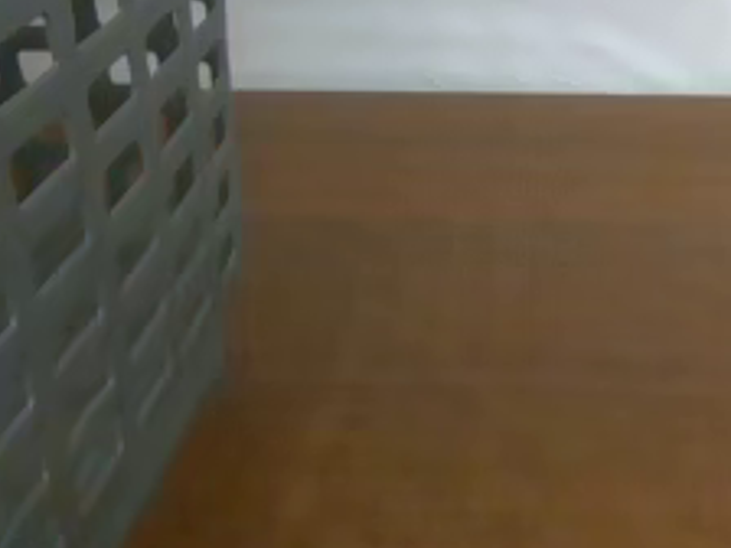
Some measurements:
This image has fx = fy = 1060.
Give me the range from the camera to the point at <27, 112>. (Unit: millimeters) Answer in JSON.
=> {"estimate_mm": 252}
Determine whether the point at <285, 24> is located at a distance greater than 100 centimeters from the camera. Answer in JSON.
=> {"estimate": false}
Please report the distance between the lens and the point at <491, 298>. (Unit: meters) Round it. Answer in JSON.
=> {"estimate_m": 0.45}
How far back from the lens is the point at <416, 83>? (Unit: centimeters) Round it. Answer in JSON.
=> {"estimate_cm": 65}
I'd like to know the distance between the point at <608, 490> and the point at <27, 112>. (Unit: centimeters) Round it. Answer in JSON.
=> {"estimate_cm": 21}
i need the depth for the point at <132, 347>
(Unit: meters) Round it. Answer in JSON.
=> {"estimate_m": 0.33}
